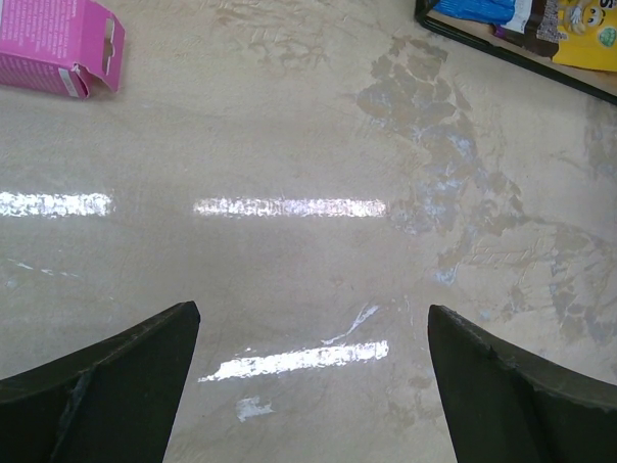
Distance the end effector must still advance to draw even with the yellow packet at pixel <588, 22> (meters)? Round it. Approx. 0.27 meters.
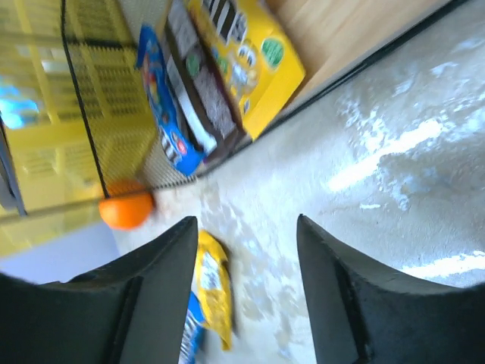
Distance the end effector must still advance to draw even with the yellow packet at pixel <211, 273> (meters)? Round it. Approx. 0.04 meters.
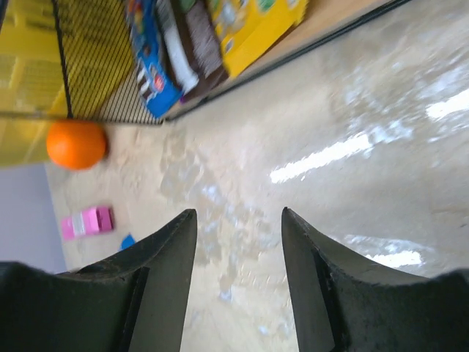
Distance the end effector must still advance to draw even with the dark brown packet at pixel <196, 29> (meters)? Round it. Approx. 0.15 meters.
